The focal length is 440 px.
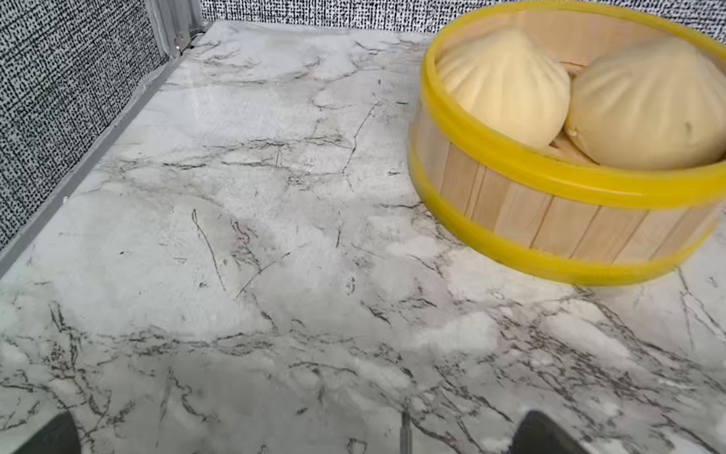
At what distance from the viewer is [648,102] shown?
233mm

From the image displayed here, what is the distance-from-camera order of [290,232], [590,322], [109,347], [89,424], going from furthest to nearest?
[290,232] > [590,322] > [109,347] > [89,424]

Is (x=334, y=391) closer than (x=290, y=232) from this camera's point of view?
Yes

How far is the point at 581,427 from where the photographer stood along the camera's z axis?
0.199 metres

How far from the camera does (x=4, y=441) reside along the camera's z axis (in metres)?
0.174

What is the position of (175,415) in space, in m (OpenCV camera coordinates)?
(-0.081, 0.076, 0.186)

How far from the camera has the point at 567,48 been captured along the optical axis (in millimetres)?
307

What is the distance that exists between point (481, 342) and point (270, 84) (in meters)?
0.242

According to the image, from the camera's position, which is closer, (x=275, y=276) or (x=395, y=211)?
(x=275, y=276)

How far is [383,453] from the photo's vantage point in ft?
0.609

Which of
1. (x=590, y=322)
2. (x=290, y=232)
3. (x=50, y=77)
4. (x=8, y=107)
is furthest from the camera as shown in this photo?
(x=50, y=77)

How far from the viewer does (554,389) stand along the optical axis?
208 mm

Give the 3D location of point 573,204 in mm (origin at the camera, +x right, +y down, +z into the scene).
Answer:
(88, -10, 207)

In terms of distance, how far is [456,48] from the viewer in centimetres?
25.4

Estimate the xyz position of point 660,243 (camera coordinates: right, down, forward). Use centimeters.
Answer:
(13.1, 0.5, 22.4)

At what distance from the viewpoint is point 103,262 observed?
0.759 feet

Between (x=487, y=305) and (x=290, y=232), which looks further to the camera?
(x=290, y=232)

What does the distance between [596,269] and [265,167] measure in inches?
7.45

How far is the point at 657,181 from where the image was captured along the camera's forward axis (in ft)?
0.643

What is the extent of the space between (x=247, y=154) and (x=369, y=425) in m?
0.178

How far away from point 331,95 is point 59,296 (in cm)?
22.7

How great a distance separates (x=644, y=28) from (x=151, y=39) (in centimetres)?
43.0

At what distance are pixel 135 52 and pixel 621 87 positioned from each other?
0.415 metres
